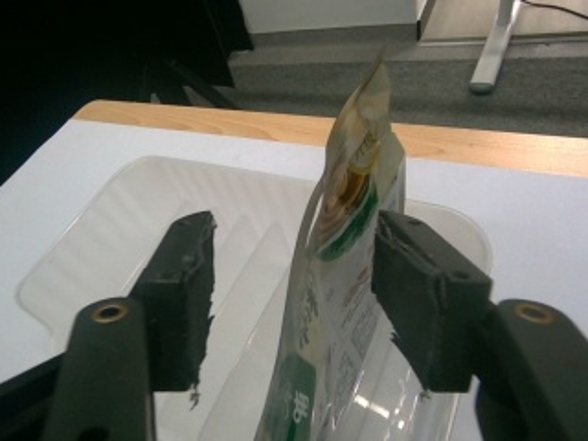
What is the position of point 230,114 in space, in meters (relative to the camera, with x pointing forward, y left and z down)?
(0.467, 0.075, -0.125)

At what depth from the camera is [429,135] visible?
1.230 feet

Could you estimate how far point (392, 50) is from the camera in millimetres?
1599

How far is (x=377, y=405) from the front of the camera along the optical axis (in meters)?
0.228

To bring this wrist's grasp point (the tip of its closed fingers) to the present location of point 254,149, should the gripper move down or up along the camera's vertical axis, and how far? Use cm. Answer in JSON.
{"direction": "up", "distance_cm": 7.6}

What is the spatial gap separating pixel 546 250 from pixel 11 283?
0.438 metres

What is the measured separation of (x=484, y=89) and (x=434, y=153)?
1132 mm

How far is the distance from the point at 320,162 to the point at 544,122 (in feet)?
3.691

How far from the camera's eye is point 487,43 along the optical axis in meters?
1.436

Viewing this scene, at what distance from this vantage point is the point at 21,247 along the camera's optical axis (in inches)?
15.26

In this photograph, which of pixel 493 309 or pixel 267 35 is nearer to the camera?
pixel 493 309

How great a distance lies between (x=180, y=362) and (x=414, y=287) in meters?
0.047

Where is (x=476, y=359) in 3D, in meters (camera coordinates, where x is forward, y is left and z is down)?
(0.072, -0.032, 0.024)

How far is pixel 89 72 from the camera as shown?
1026mm

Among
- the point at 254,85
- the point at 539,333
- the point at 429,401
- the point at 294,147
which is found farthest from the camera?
the point at 254,85

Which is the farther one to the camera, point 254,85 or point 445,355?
point 254,85

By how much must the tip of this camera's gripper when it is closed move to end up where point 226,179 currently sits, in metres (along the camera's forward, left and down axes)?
(0.140, 0.042, -0.033)

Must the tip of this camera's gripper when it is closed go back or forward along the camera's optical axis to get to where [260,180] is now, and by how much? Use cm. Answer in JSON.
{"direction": "forward", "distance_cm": 13.0}

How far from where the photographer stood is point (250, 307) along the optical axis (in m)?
0.254

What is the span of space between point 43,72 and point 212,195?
0.875m

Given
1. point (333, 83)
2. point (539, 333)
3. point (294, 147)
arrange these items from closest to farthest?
1. point (539, 333)
2. point (294, 147)
3. point (333, 83)

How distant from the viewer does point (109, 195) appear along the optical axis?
265mm

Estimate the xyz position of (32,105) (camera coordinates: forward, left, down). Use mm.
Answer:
(859, 597, -263)

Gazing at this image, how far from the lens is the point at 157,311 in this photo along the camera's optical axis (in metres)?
0.070

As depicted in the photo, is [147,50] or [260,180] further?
[147,50]

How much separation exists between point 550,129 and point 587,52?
0.377 metres

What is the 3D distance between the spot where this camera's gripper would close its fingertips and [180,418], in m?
0.179
